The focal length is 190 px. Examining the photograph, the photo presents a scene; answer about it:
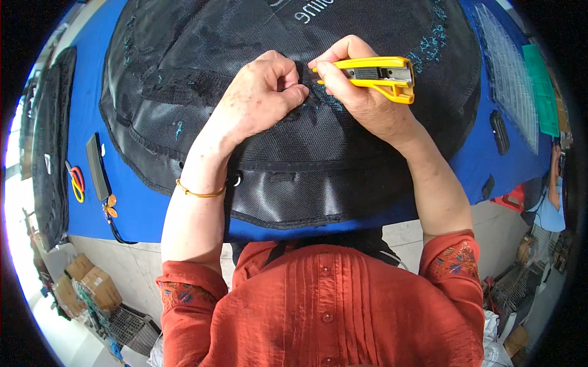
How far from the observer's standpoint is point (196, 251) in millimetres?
230

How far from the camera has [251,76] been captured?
6.20 inches

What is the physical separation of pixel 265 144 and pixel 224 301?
0.208 metres

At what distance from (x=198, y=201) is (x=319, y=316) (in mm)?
196

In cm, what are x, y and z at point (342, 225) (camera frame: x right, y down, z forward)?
(7.9, 5.3, 28.0)

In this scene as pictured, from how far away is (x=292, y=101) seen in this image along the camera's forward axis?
18.7cm

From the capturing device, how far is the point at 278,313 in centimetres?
16.9

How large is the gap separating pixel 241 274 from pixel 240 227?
0.451 ft

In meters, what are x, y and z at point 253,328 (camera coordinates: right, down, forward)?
(-0.041, 0.145, 0.156)

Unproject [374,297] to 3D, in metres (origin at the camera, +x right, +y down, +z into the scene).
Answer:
(0.096, 0.123, 0.175)

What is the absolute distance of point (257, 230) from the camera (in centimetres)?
28.8

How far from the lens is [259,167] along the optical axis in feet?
0.846

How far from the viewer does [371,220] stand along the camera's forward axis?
0.277m

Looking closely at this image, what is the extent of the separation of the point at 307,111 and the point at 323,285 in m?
0.219

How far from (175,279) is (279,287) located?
0.145 m

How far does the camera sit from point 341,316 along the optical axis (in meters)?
0.175

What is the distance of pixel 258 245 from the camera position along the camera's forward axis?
1.280ft
